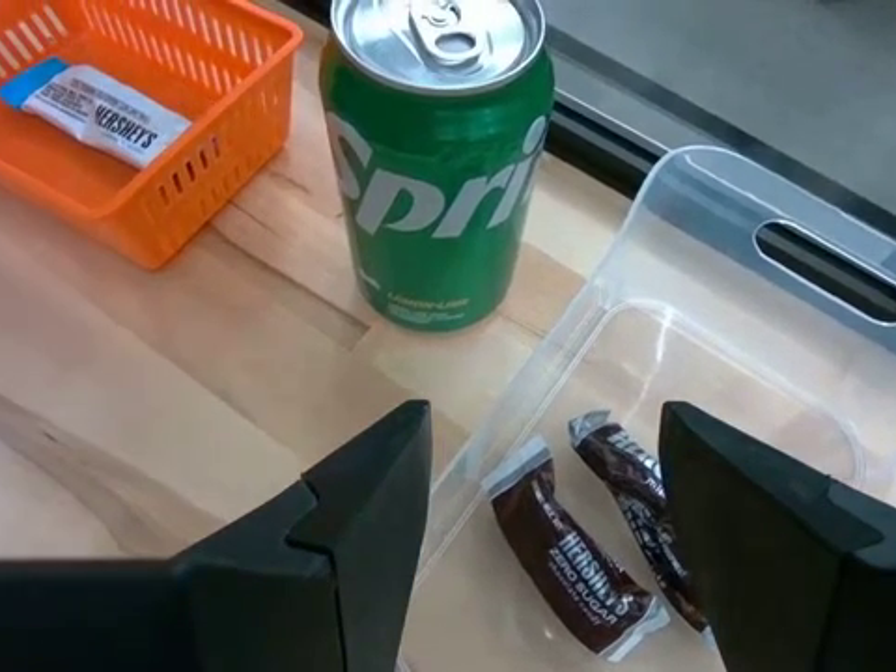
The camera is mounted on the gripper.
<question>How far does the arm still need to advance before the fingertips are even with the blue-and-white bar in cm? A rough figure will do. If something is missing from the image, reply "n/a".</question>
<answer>19 cm</answer>
